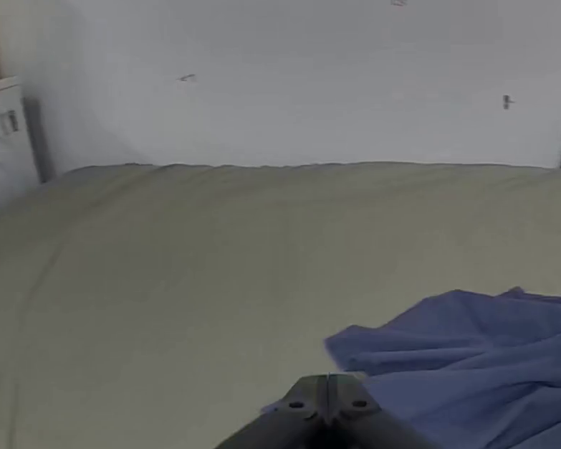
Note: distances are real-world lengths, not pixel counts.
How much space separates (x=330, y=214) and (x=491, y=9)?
0.789 metres

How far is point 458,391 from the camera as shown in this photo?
1.269ft

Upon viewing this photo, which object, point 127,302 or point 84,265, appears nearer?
point 127,302

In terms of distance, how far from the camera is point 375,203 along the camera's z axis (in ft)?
2.883

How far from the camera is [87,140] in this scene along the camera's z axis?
136.9 cm

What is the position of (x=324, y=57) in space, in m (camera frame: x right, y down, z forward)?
(0.123, -0.485, 1.114)

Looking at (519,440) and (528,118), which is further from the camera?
(528,118)

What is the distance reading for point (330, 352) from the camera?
0.489 m

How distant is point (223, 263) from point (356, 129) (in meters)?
0.690

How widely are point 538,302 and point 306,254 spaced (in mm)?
386

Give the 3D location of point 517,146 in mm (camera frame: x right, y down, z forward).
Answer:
(745, -242, 1121)

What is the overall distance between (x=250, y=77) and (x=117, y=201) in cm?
53.8

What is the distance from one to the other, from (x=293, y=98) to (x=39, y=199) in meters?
0.800

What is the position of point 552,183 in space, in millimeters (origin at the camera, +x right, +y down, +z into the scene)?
(712, -100, 905)

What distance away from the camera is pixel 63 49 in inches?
48.37

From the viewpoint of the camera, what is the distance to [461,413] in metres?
0.368

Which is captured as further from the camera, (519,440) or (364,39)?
(364,39)

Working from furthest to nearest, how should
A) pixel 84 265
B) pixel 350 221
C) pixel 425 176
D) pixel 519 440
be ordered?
pixel 425 176
pixel 350 221
pixel 84 265
pixel 519 440

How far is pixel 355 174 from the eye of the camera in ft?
3.446

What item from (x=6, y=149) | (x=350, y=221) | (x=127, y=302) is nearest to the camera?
(x=127, y=302)

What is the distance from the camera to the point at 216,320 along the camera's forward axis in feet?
1.847

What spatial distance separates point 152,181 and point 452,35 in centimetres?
95.3

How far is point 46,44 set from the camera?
122.8 cm
